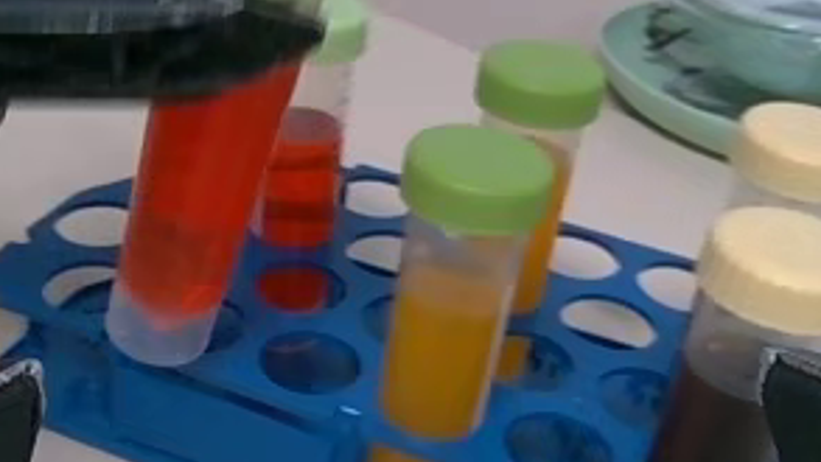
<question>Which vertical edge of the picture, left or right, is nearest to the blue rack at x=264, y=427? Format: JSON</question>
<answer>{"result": "left"}</answer>
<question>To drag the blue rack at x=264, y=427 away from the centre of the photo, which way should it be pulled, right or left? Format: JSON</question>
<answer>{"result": "left"}</answer>
